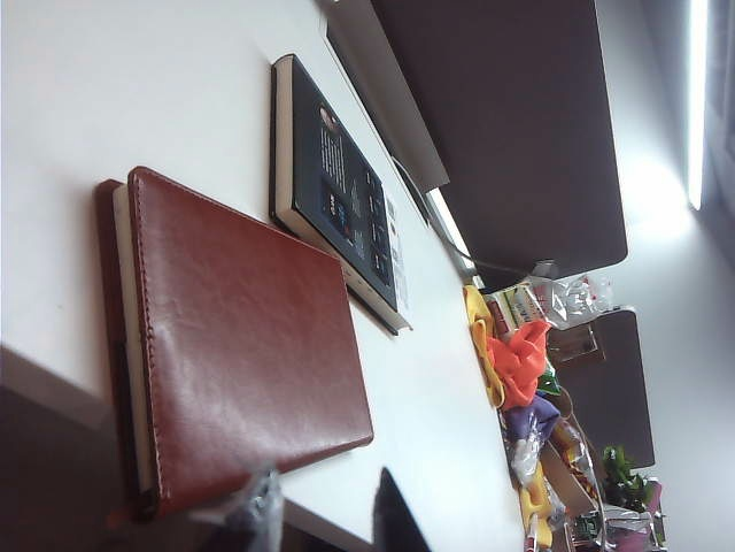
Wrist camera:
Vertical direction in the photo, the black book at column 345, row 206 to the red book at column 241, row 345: down.
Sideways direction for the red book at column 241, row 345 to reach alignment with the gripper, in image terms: right.
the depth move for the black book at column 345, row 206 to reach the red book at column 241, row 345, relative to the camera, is closer
